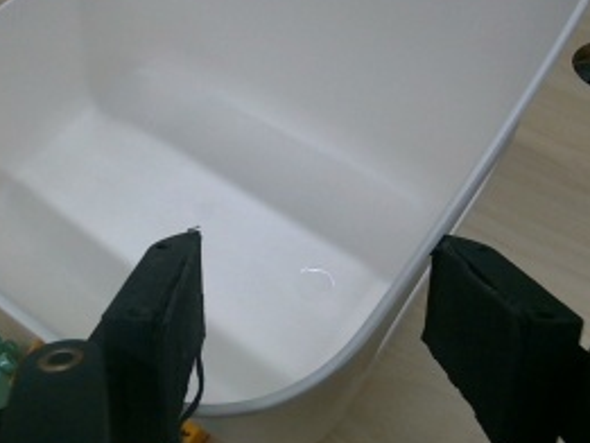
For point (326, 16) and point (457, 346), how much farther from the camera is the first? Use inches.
7
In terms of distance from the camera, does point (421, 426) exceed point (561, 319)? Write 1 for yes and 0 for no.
1
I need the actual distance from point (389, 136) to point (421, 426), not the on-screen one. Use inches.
6
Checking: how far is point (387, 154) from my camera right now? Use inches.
11
